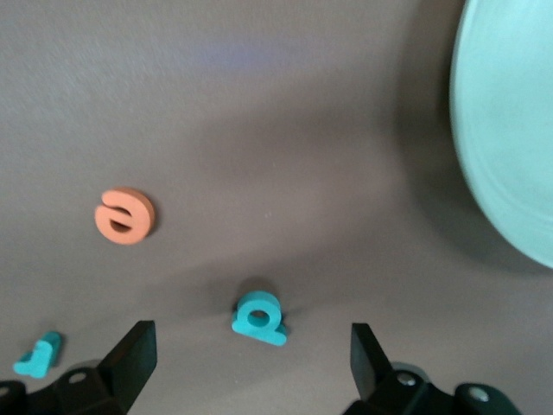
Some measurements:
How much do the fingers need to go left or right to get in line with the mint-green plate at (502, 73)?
11.1 centimetres right

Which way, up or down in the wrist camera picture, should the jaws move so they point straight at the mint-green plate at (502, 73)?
up

